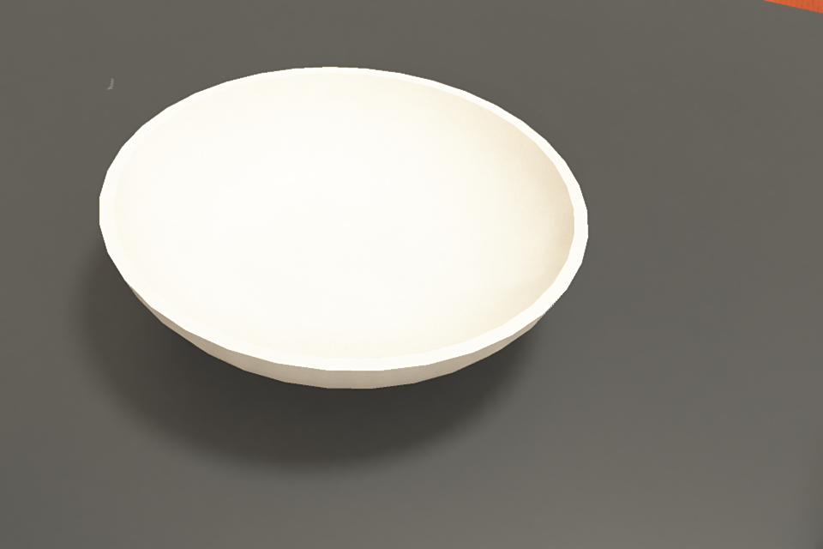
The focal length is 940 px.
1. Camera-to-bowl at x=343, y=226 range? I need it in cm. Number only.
24.1
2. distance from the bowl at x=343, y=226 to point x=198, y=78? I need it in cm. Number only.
8.8
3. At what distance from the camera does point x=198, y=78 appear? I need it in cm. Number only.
29.5
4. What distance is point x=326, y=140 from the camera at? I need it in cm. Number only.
25.5
